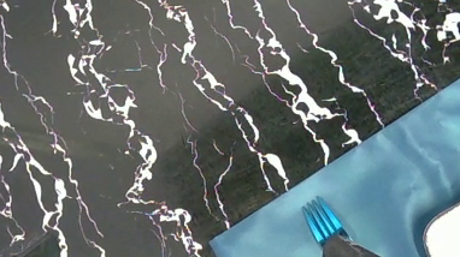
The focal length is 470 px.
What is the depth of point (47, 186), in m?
0.496
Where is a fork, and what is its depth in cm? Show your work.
Position in the image: (324, 225)
Opposite edges: (309, 229), (335, 215)
Size in the image = √((335 - 309)² + (229 - 215)²) = 30 px
Physical size ≈ 2.4 cm
Distance from the camera = focal length · physical size / size in the image = 470 · 2.4 / 30 = 37.6 cm
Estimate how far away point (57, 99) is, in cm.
49.5
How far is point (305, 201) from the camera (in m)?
0.411
